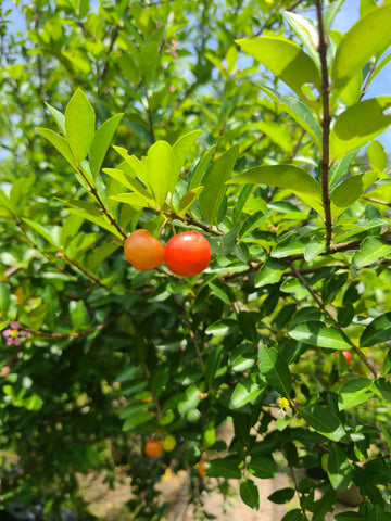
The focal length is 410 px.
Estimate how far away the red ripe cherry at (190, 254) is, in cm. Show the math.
Edge pixels: (163, 254), (211, 254)
Real size ≈ 2.4 cm
Size in the image = 211 - 163 = 48 px
Distance from the camera = focal length × real size / size in the image = 410 × 2.4 / 48 = 20.5 cm
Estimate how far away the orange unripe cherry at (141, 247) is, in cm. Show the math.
Edge pixels: (143, 229), (143, 270)
Real size ≈ 2.2 cm
Size in the image = 270 - 229 = 41 px
Distance from the camera = focal length × real size / size in the image = 410 × 2.2 / 41 = 22.0 cm
